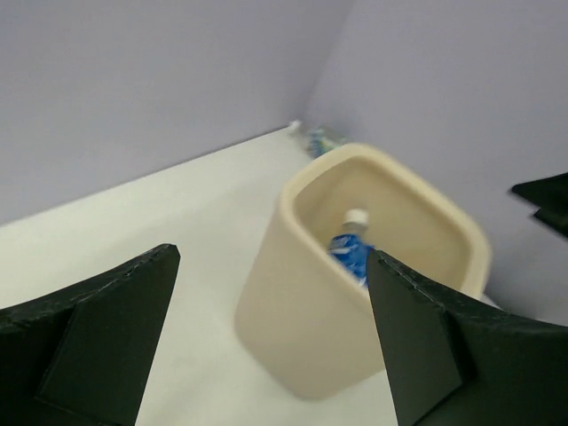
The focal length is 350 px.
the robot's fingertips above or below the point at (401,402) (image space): above
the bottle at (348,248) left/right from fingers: right: 85 millimeters
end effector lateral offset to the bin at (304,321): right: 27 millimeters
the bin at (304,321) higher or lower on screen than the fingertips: lower
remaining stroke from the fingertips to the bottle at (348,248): 164 millimeters
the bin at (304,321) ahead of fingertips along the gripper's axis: 62 millimeters
